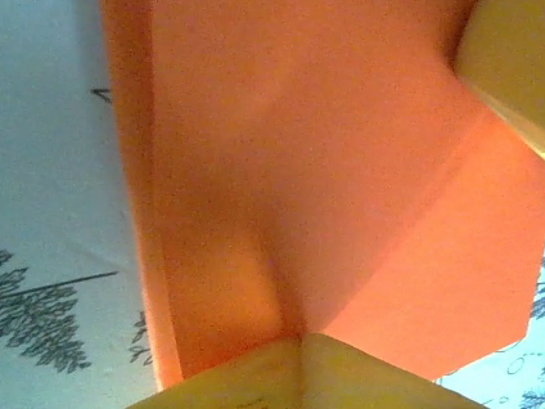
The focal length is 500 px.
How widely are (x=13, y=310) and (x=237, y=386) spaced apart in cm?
3.3

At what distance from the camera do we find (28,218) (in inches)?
2.61

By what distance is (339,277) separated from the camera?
0.312 ft

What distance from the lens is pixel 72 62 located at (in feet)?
0.200

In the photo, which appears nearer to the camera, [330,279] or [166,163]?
[166,163]

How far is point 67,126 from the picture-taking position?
6.4 centimetres

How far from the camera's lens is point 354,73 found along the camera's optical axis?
3.12 inches

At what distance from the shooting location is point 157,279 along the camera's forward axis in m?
0.078

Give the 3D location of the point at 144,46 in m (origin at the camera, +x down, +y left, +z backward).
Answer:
(-0.020, 0.016, -0.064)

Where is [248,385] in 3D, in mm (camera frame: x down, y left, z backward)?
(26, 3, -74)

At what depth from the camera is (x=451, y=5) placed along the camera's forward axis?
0.268 ft

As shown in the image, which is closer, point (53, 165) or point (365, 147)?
point (53, 165)

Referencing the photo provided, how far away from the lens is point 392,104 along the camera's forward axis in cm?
8.5

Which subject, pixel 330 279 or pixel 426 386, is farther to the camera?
pixel 330 279

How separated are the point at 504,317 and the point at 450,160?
54mm

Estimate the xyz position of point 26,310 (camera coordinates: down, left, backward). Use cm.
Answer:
(1.5, 3.4, -7.1)

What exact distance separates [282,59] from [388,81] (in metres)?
0.021

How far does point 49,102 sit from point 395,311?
7.8 centimetres

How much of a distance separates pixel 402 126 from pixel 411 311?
43 millimetres

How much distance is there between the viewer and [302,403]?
68 mm

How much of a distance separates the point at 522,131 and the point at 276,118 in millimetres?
40
